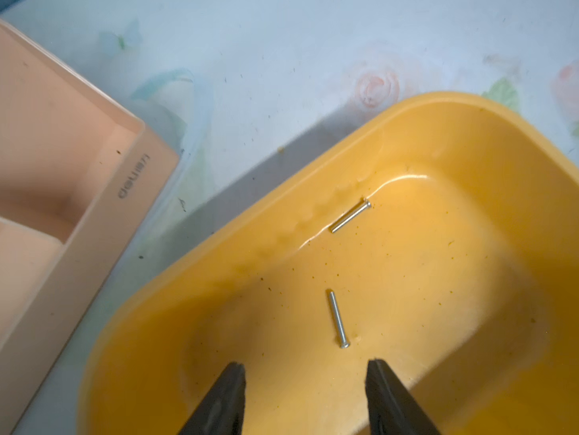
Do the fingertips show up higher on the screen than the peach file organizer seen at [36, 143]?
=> No.
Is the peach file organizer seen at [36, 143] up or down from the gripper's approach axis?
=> For pointing at the peach file organizer seen at [36, 143], the required vertical shift in the gripper's frame is up.
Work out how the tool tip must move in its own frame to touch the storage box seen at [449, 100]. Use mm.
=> Measured from the fingertips in gripper coordinates, the storage box seen at [449, 100] lies 71 mm right, 74 mm up and 80 mm forward.
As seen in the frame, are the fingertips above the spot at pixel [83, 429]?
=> Yes.
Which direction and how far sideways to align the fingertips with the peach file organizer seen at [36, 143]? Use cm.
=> That's 17.0 cm left.
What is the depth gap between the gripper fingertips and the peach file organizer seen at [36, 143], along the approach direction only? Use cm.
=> Something like 10.6 cm.
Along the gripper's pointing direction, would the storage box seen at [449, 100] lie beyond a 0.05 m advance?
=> Yes
